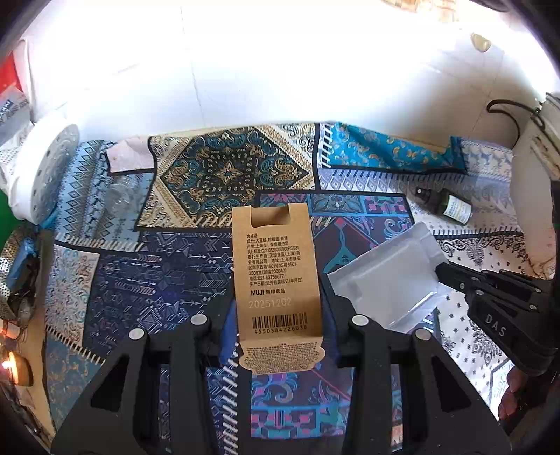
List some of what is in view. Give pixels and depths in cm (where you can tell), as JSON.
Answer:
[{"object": "plastic bag", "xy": [387, 276], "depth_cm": 13.5}, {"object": "brown cardboard box", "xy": [278, 280], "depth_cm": 9.2}, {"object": "patterned cloth", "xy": [167, 280], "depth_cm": 20.0}, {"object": "small clear bottle", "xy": [120, 189]}]

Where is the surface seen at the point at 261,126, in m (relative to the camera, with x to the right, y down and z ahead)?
(-0.024, -0.125, 0.250)

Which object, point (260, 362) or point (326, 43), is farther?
point (326, 43)

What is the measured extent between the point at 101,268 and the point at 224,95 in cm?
27.0

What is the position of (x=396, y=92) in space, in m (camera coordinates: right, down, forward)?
(0.146, -0.169, 0.206)

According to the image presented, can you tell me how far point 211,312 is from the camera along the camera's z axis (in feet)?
0.27

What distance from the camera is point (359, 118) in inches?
9.68

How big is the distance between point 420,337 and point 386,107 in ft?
0.89

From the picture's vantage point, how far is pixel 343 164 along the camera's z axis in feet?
0.93

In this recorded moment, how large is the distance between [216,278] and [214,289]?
11 millimetres

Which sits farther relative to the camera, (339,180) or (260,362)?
(339,180)

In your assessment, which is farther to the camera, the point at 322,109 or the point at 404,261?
the point at 322,109

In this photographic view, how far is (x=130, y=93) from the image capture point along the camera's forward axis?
0.20m

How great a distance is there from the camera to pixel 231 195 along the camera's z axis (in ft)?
0.85

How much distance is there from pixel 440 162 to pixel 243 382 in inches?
13.45

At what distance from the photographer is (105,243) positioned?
22.0 centimetres

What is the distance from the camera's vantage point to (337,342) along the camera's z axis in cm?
6.8

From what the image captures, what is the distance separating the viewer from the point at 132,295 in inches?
7.39
